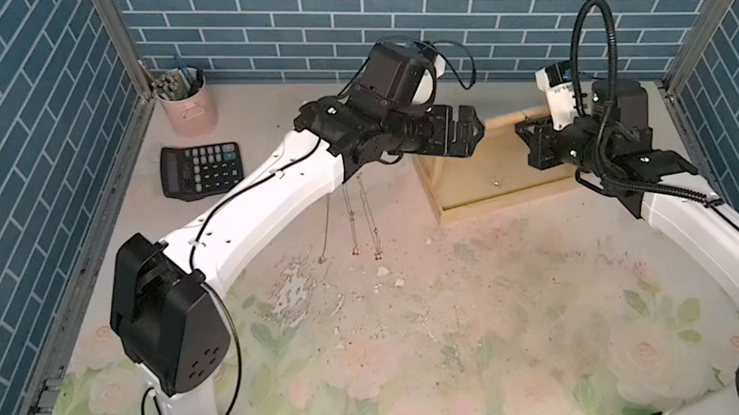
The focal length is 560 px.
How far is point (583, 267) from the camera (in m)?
0.960
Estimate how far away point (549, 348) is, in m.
0.870
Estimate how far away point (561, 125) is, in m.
0.780
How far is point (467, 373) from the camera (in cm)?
84.5
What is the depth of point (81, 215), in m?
1.025
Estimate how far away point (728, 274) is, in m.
0.516
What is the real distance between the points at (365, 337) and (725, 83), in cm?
84.9
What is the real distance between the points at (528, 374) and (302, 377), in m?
0.344
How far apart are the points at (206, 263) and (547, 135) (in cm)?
49.2
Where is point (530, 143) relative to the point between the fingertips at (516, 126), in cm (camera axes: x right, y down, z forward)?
1.3, 2.5, -3.7
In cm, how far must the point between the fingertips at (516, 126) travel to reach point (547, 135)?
10.7
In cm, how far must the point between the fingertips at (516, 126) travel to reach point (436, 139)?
22.1
